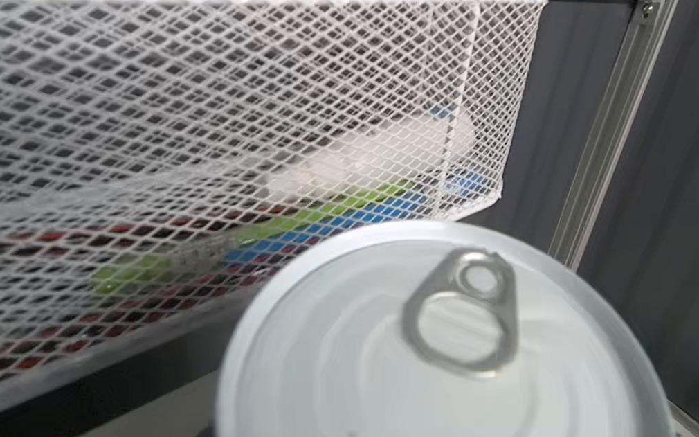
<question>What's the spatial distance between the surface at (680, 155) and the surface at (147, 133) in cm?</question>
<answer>About 60.1cm</answer>
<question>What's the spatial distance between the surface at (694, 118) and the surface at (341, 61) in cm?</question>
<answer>About 53.9cm</answer>
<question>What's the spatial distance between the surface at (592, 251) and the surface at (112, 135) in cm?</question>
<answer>About 68.2cm</answer>
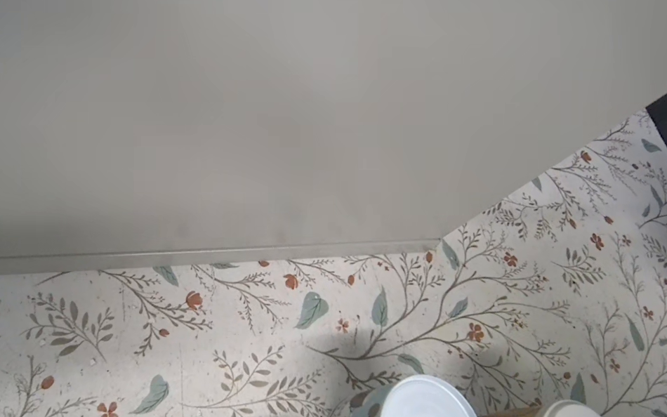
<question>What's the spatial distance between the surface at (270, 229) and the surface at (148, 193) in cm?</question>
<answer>About 9.5cm</answer>
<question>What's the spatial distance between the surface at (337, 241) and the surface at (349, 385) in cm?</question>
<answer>About 9.8cm</answer>
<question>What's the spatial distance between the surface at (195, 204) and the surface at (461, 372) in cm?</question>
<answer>About 25.8cm</answer>
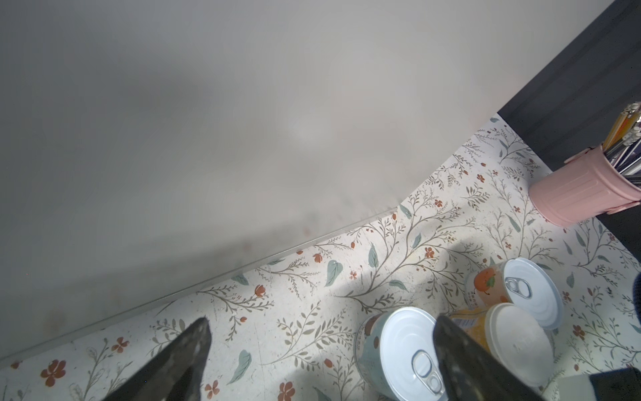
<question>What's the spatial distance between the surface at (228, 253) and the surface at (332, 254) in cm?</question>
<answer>About 14.0cm</answer>
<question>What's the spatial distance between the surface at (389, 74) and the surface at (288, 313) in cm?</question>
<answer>About 23.8cm</answer>
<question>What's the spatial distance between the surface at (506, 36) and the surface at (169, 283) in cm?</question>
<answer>About 27.3cm</answer>
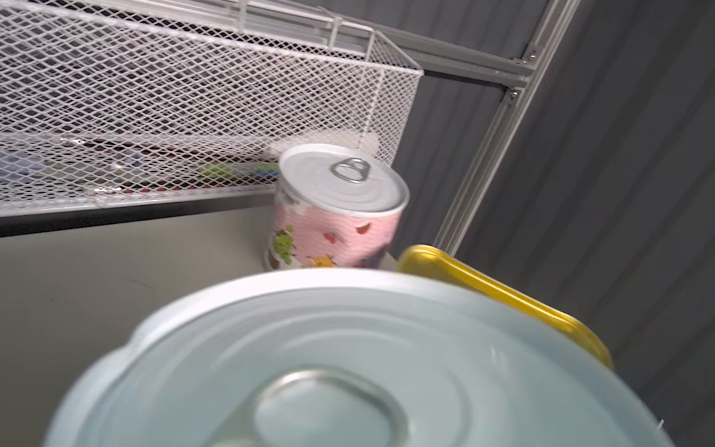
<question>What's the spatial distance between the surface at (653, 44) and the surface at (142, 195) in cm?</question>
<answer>About 66.7cm</answer>
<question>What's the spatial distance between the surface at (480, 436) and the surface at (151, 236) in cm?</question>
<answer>About 20.0cm</answer>
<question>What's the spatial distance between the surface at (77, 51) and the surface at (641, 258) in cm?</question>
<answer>About 70.7cm</answer>
